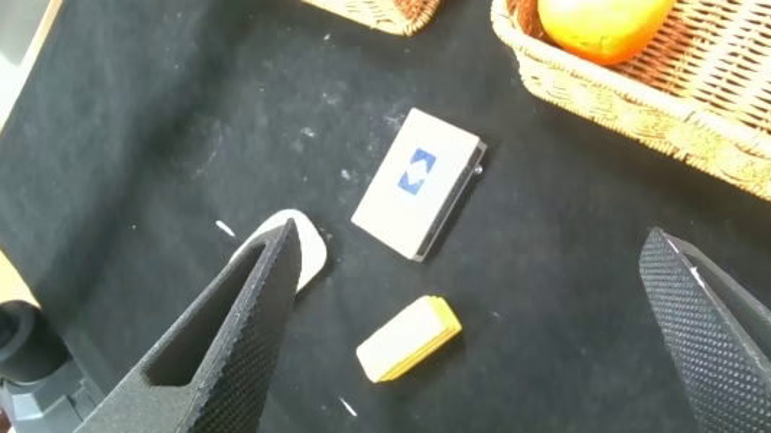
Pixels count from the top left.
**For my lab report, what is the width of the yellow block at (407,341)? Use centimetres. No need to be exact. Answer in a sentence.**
From the image, the width of the yellow block at (407,341) is estimated at 3 centimetres.

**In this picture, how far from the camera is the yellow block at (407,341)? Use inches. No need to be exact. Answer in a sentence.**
The yellow block at (407,341) lies at roughly 12 inches from the camera.

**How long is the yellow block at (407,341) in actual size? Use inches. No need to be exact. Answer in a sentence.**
The object referred to as the yellow block at (407,341) is roughly 3 inches long.

